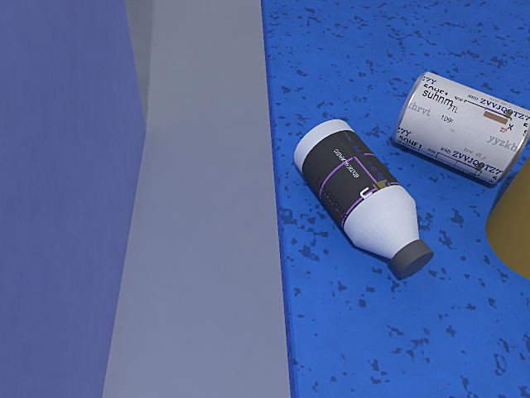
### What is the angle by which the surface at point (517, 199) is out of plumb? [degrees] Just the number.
2

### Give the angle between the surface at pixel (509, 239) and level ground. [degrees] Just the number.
88

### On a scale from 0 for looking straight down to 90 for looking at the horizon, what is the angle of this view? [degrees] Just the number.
39

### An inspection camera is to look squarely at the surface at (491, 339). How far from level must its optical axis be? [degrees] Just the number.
90

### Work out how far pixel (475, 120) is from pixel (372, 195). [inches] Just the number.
5

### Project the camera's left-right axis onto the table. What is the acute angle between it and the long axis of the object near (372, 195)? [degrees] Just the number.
63

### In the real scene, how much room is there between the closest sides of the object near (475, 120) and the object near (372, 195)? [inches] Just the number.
2

